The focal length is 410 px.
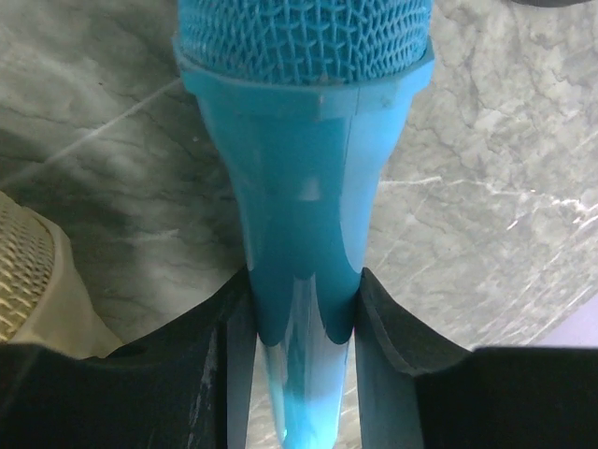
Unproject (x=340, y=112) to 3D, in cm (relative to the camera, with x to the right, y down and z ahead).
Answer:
(0.8, -2.0, 7.4)

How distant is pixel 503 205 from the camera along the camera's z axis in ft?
0.664

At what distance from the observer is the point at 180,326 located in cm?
9.0

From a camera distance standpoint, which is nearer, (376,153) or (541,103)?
(376,153)

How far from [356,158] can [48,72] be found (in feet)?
0.221

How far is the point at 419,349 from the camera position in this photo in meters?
0.072

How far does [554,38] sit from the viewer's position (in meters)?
0.143

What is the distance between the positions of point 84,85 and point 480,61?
0.397 ft

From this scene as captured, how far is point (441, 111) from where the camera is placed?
143 millimetres

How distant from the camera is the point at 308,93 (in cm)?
7.0

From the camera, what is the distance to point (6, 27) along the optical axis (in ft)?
0.264

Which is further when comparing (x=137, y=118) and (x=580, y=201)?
(x=580, y=201)

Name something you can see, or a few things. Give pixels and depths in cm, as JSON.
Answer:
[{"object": "blue microphone", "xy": [306, 140], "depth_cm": 7.7}]

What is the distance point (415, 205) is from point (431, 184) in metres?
0.011

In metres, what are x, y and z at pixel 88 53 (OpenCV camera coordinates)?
(-0.045, -0.036, 0.088)

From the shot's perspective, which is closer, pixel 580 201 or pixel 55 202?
pixel 55 202

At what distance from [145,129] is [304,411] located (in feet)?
0.357

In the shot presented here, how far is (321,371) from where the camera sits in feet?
0.441
